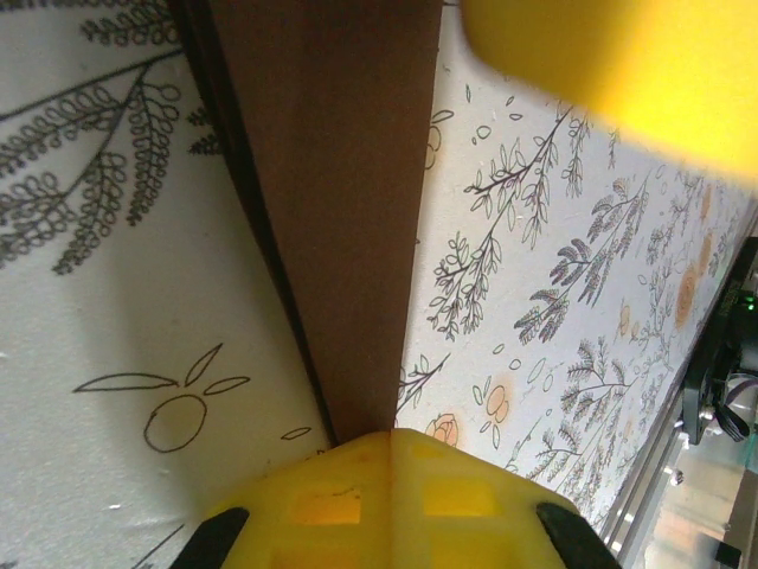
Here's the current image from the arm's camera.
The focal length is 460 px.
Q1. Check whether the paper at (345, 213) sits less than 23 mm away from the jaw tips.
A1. nope

